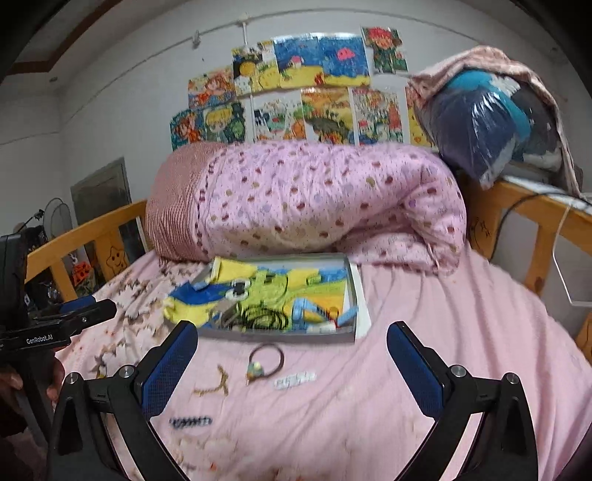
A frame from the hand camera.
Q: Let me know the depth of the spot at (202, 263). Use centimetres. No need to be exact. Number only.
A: 64
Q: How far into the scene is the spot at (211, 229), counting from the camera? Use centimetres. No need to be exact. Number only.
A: 54
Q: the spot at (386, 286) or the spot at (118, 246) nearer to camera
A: spot at (386, 286)
